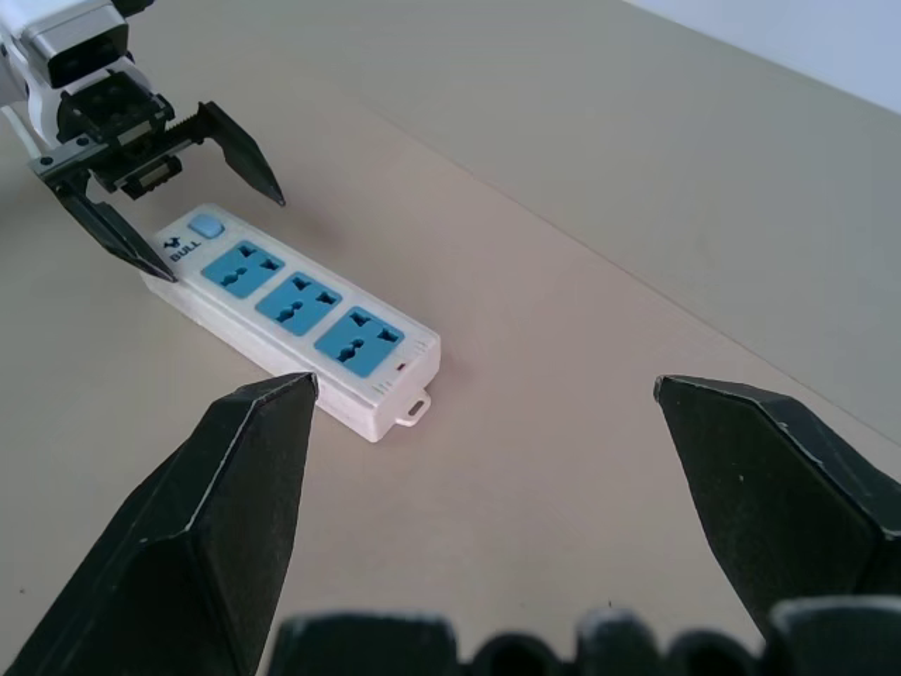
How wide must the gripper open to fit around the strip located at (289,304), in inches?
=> 2.5in
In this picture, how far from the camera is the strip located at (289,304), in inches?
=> 11.3in
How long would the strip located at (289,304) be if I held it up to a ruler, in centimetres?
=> 17.8cm
